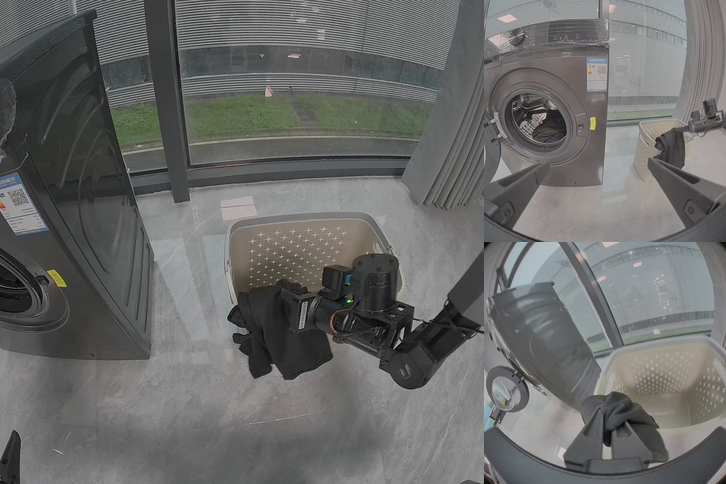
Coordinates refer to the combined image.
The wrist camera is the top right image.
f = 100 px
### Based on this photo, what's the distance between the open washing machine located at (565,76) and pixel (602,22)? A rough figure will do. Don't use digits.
two hundred eight millimetres

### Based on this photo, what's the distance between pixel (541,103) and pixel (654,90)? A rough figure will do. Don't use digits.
one thousand two hundred thirty-eight millimetres

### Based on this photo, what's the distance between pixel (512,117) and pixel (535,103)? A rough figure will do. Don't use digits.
two hundred thirty millimetres

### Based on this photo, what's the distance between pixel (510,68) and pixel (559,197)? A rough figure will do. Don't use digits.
seven hundred four millimetres

